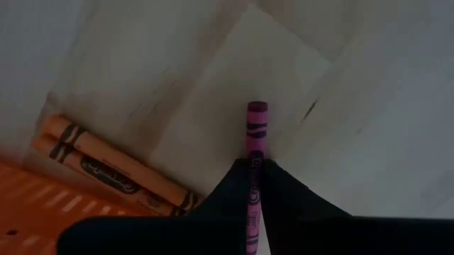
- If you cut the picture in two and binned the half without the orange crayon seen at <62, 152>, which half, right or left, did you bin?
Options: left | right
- right
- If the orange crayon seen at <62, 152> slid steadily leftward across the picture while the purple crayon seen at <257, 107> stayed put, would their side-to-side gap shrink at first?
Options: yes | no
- no
